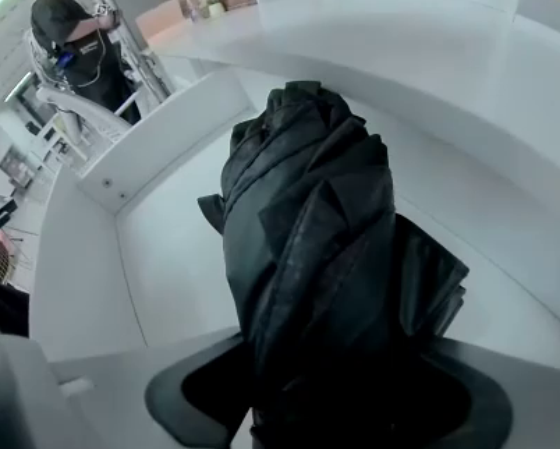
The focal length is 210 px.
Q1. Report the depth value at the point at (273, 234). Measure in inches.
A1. 3.1in

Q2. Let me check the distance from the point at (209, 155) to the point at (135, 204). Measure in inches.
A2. 5.3in

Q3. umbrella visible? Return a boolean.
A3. True

